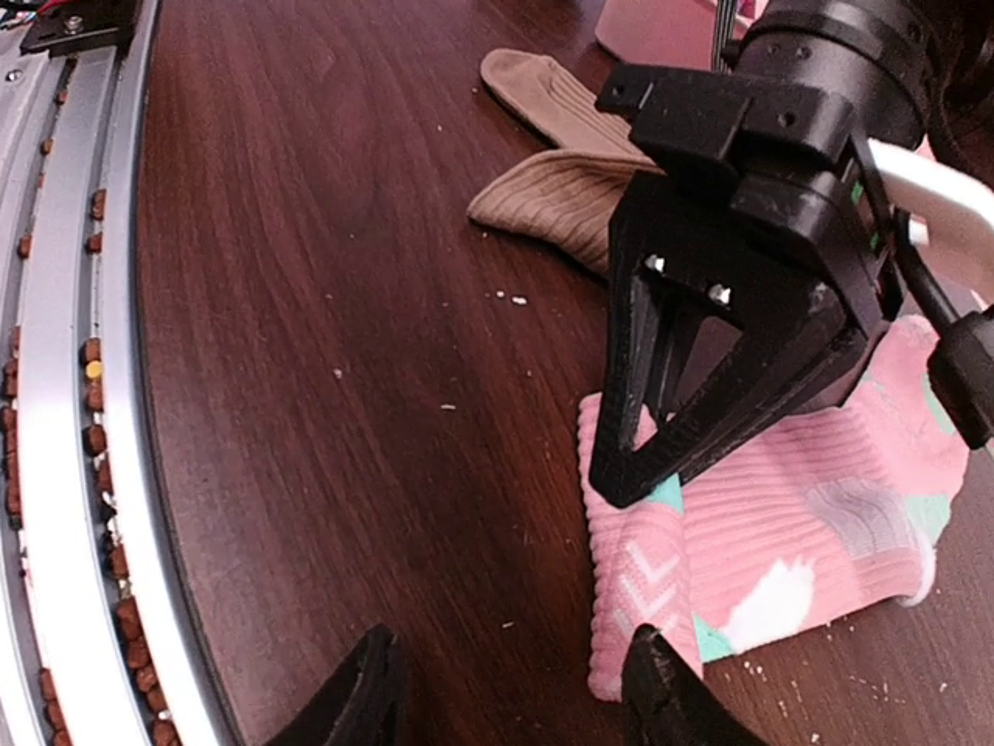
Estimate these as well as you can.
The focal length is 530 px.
If the tan sock at [533, 84] and the pink sock at [816, 524] were slid sideways until both sat on one line of sight from the camera, which would block the view of the other, the tan sock at [533, 84] or the pink sock at [816, 524]?
The pink sock.

If I tell you to grab whichever is farther left in the image, which do you take, the tan sock at [533, 84] or the pink sock at [816, 524]?
The tan sock.

If you set aside whichever of the pink sock at [816, 524] and the tan sock at [533, 84] is farther from the camera, is the pink sock at [816, 524] what remains?
Yes.

